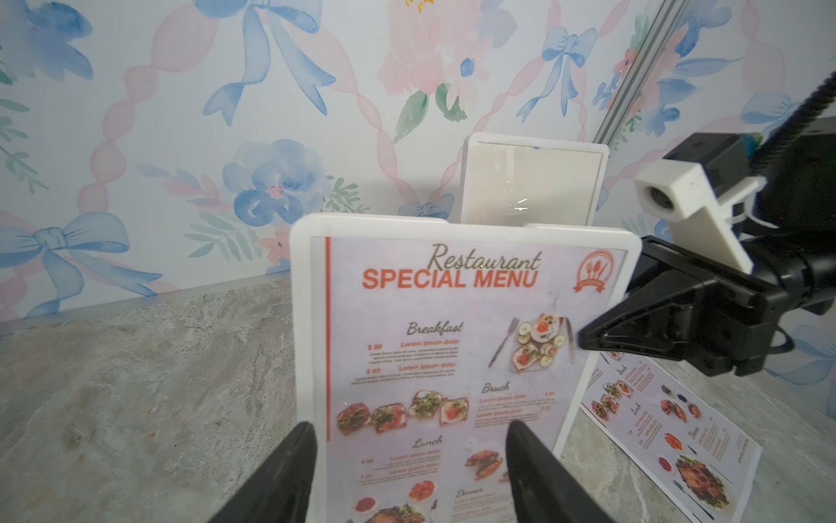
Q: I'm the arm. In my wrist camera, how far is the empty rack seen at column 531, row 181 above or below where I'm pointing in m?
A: up by 0.007 meters
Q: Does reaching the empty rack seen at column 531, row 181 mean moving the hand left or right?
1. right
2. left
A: 1
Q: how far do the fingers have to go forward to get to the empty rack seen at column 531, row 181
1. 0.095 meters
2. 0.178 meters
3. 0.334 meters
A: 3
